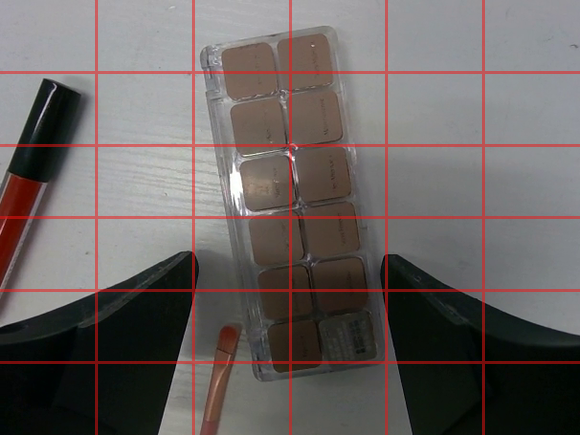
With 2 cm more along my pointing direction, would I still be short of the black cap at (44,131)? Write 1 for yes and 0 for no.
1
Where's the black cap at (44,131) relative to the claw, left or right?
Left.
